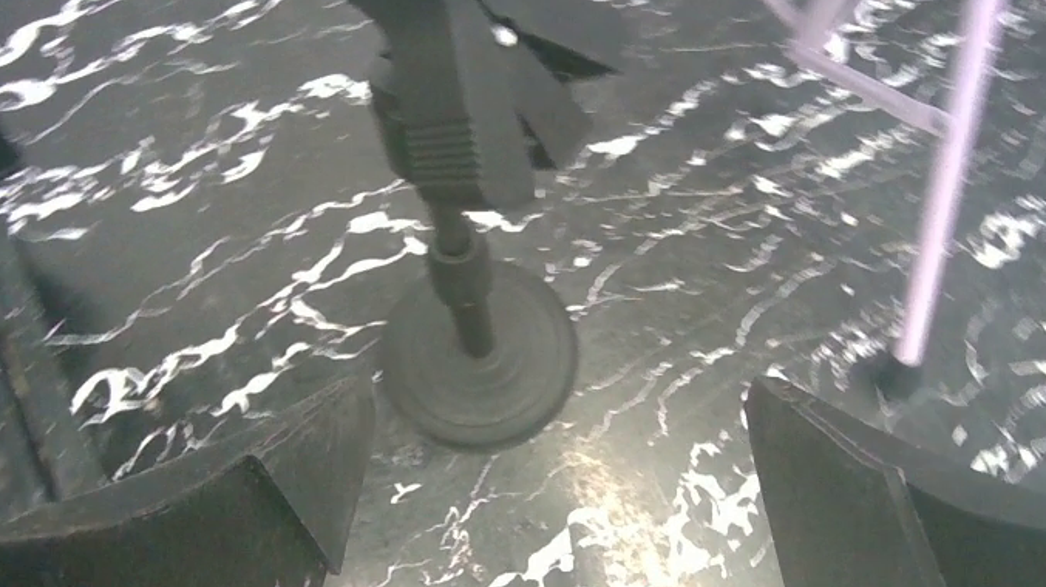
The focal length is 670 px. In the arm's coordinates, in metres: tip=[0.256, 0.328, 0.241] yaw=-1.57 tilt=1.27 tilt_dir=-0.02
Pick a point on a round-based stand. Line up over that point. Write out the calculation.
Round-based stand: pixel (484, 402)
Spot straight below the gripper: (541, 501)
Error right in the image ≈ -0.032 m
Error up in the image ≈ 0.052 m
Image right, in the arm's axes = (cos(yaw), sin(yaw)) = (cos(-1.57), sin(-1.57)) = (0.001, -1.000)
Image up, in the arm's axes = (-sin(yaw), cos(yaw)) = (1.000, 0.001)
Move = error right × image right + error up × image up = -0.032 × (0.001, -1.000) + 0.052 × (1.000, 0.001) = (0.052, 0.032) m
Goal = tip + move = (0.256, 0.328) + (0.052, 0.032) = (0.308, 0.360) m
Length of the move = √(0.052² + 0.032²) = 0.061 m
Lined up already (within 0.02 m)? 0.061 ≥ 0.02, so no
